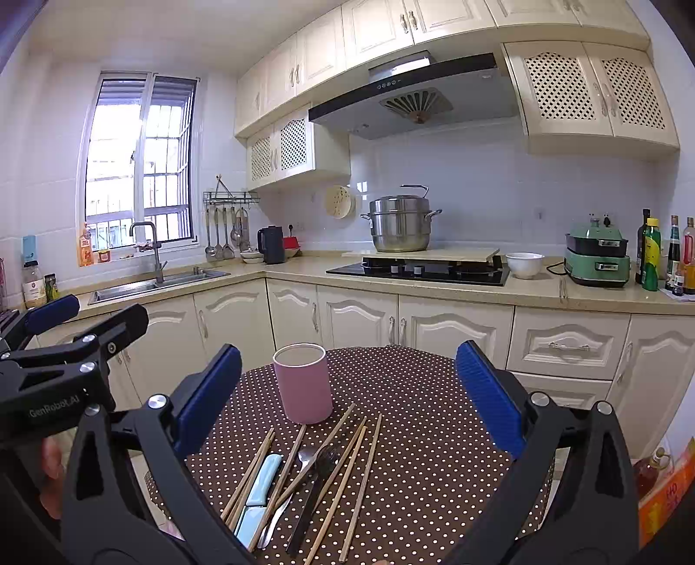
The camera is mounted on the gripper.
### Tell me whether the spot at pixel (426, 294) is closer to the camera than the spot at pixel (400, 440). Answer yes or no.
No.

### What's the z-distance of the spot at pixel (531, 176) from the camera? A rough figure will do. Use a full sentence.
Judging by eye, the spot at pixel (531, 176) is 0.98 m from the camera.

### How far back from the lens is the spot at pixel (295, 90)? A rough figure will do. Use a full sentence.
The spot at pixel (295, 90) sits 1.25 m from the camera.

